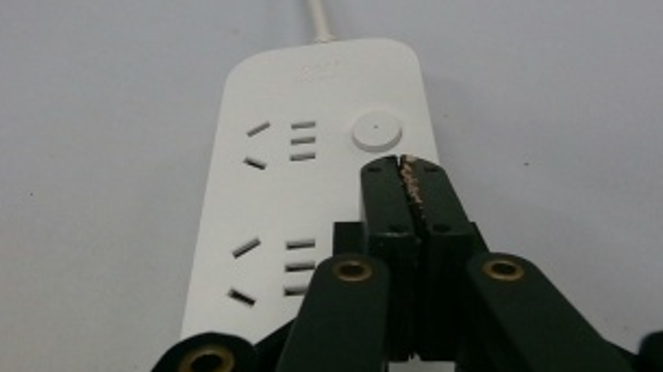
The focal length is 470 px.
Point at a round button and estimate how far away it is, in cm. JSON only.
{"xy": [377, 129], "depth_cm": 13.6}
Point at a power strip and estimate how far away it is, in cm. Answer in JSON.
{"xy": [324, 109], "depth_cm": 14.6}
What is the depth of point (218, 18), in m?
0.245
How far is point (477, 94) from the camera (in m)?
0.188
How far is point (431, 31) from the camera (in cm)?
21.7
